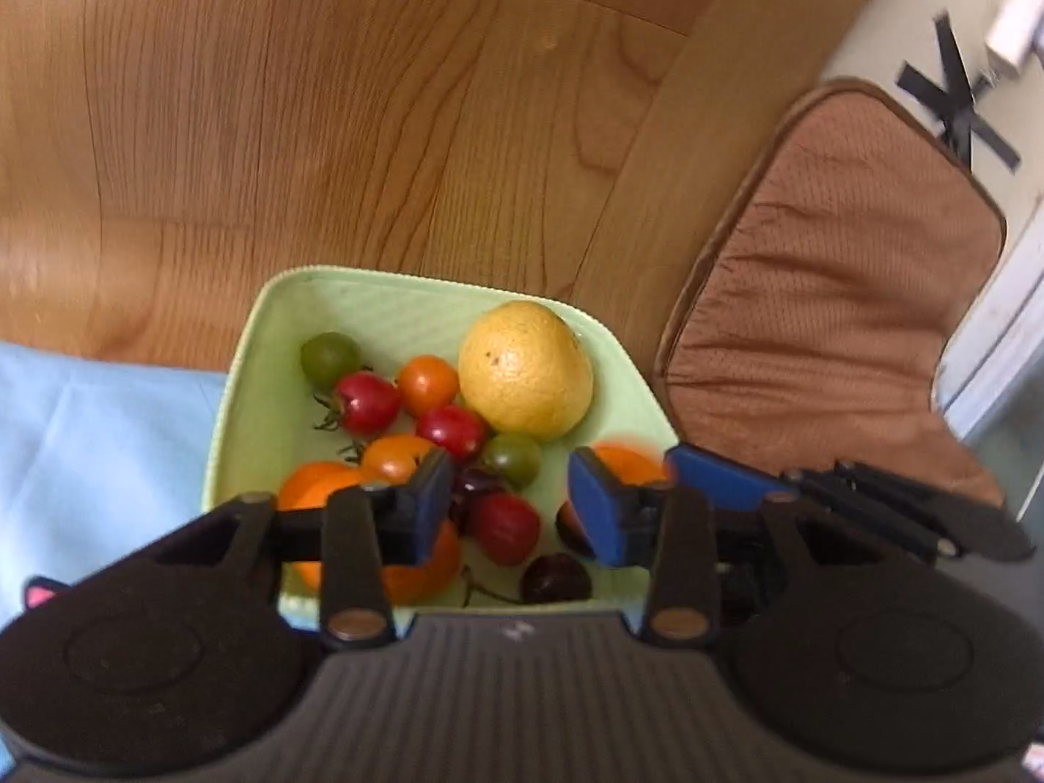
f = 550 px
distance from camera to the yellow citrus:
22.9 cm.
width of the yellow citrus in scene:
6.7 cm.
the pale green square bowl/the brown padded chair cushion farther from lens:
The brown padded chair cushion.
